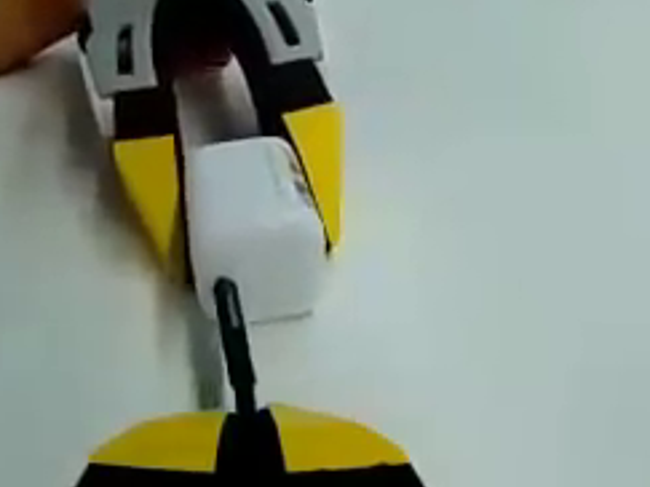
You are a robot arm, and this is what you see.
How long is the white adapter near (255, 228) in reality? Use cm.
5.4cm

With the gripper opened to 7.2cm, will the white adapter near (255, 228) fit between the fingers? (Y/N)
Y

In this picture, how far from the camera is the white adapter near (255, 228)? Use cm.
14.9cm

